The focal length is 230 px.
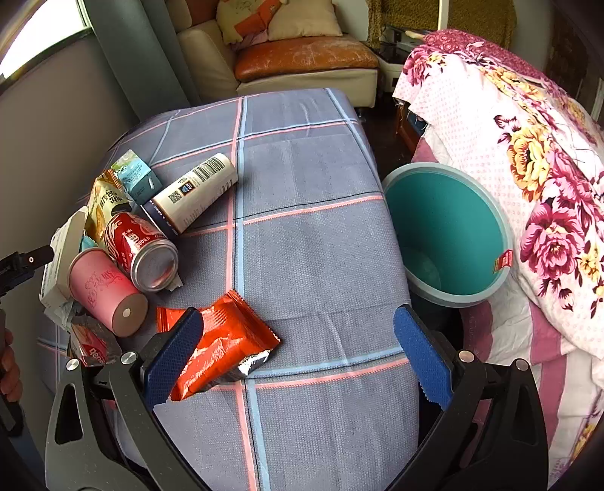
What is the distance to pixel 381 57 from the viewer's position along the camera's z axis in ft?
3.08

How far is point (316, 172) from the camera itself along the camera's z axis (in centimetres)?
26.1

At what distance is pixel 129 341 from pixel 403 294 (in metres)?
0.28

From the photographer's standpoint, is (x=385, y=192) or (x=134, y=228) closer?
(x=134, y=228)

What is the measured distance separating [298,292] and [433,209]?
346 millimetres

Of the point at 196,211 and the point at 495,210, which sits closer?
the point at 196,211

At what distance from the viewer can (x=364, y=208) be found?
0.23 m

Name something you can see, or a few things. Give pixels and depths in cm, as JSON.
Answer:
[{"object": "teal bin", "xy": [449, 230], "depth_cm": 39.9}]

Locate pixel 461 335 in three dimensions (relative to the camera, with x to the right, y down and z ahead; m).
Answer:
(0.388, 0.218, 0.418)

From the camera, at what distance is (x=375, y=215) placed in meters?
0.22

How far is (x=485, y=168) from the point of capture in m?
0.30

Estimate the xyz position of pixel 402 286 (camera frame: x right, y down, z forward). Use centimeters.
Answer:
(9.2, 3.8, 18.8)

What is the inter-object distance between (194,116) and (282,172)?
286 millimetres

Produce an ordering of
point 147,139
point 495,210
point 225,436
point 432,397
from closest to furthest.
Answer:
point 432,397, point 225,436, point 495,210, point 147,139

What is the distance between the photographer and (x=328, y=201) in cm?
23.9

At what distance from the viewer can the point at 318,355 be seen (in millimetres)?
169

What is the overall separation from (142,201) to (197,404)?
0.885 ft

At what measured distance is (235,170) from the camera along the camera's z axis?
9.80 inches
